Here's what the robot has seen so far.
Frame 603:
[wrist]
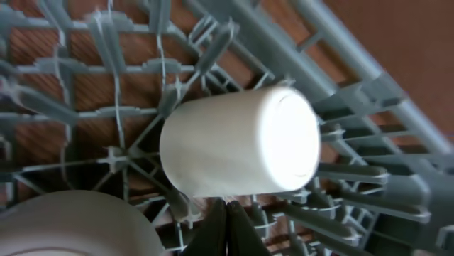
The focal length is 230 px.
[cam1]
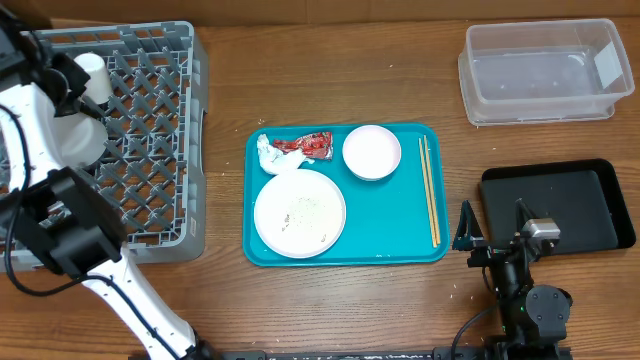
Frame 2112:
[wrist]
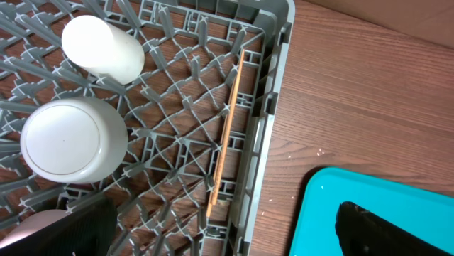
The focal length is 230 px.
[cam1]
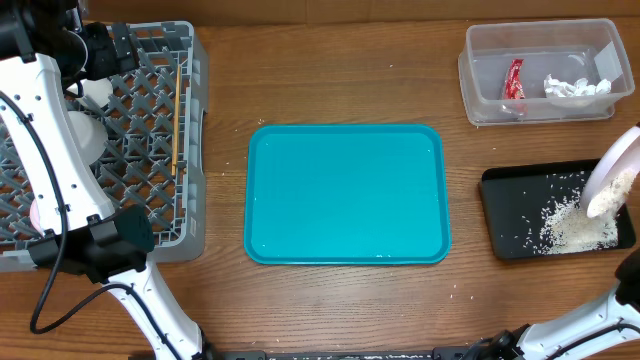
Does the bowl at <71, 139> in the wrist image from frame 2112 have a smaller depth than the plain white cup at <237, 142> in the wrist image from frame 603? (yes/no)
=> No
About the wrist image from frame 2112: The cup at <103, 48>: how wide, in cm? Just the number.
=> 6.1
